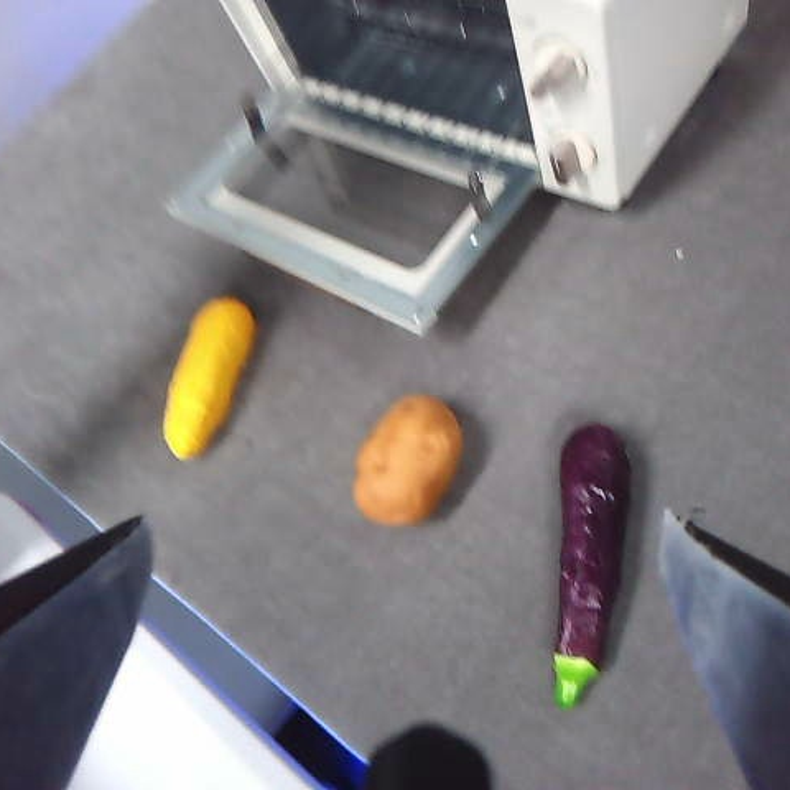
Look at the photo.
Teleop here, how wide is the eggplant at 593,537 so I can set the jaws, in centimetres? 3.5
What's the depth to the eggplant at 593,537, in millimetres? 437
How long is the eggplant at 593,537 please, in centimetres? 15.6
